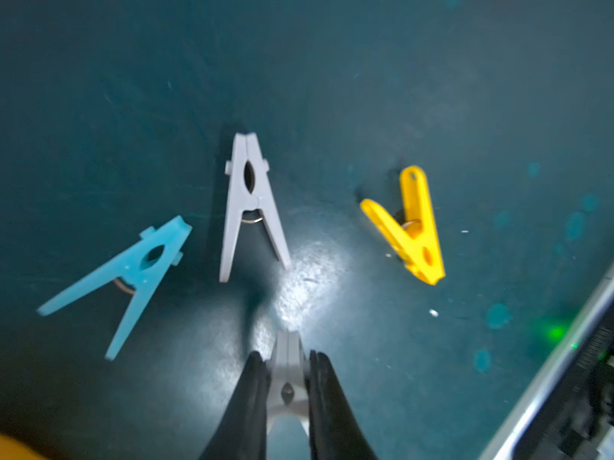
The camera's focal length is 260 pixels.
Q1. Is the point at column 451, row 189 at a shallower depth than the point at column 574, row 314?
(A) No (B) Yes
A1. (B)

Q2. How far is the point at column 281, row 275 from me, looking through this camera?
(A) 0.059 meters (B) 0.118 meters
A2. (B)

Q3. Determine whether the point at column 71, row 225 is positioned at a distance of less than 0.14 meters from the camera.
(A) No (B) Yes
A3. (B)

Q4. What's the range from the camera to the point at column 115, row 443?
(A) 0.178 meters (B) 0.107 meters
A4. (B)

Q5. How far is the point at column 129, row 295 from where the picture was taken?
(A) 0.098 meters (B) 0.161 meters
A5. (A)

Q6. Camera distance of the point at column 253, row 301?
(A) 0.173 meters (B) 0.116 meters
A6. (B)

